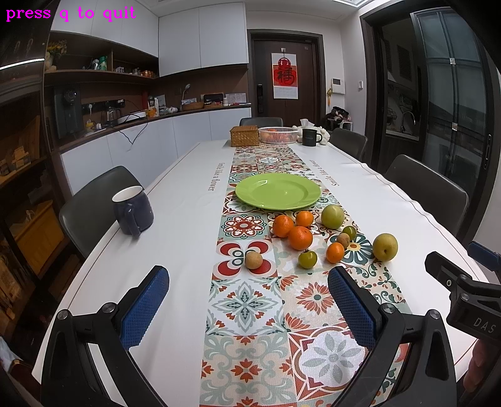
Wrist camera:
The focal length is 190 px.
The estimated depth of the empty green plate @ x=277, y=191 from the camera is 19.9in.
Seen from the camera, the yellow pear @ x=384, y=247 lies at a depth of 10.0in.
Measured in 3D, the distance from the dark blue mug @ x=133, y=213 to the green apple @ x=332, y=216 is 15.6in.
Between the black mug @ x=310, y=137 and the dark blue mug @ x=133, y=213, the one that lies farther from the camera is the black mug.
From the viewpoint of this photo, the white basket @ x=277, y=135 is 40.3in away.
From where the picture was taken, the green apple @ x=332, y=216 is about 13.5in away.
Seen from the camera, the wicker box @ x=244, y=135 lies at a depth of 39.5in.
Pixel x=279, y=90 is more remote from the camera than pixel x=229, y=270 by 72.3in.
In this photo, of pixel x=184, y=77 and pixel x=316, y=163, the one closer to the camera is pixel x=316, y=163.
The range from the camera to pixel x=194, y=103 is 74.6in.
